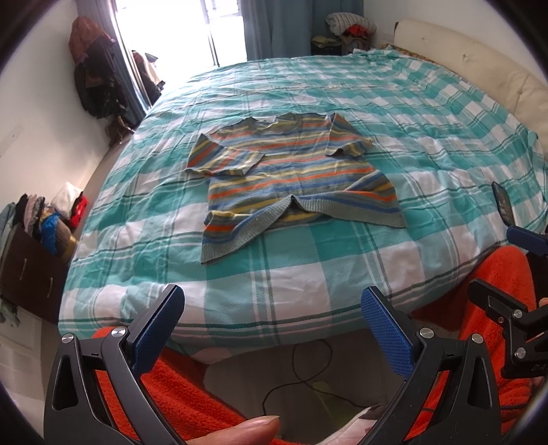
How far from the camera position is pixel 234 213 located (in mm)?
351

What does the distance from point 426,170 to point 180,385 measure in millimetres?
634

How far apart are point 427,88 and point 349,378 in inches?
53.05

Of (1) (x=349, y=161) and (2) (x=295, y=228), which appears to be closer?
(2) (x=295, y=228)

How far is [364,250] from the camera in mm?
301

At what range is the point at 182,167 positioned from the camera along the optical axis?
1.601 feet

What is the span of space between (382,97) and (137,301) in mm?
1039

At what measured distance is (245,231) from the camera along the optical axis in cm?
32.6

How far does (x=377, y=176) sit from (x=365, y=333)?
556 millimetres

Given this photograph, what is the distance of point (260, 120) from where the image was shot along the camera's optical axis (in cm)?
57.8

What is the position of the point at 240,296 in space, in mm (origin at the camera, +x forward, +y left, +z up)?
(277, 42, -95)

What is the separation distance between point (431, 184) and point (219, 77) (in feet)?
4.08

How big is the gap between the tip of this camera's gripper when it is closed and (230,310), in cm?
16.7

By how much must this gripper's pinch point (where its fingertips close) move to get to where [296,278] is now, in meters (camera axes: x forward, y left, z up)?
(0.154, -0.034, -0.036)

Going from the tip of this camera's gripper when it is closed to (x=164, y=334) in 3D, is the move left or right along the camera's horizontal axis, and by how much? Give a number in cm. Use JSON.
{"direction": "left", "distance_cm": 5.3}

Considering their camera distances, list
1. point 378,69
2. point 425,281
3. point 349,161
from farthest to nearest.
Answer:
point 378,69, point 349,161, point 425,281

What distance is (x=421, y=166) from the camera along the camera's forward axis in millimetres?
420

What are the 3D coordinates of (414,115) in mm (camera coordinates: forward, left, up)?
(587, -546, 429)

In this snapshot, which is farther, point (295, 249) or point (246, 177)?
point (246, 177)

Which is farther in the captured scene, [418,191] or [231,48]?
[231,48]

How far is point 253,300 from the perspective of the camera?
0.27 m

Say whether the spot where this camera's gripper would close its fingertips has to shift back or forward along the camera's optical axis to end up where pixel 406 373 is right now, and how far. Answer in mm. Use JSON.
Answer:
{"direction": "back", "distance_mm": 76}

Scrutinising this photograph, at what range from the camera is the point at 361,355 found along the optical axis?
575 millimetres

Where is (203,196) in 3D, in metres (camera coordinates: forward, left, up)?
(0.415, 0.139, 0.062)

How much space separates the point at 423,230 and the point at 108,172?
7.150ft

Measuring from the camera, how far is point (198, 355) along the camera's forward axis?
301 mm

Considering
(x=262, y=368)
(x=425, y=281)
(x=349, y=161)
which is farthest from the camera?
(x=262, y=368)
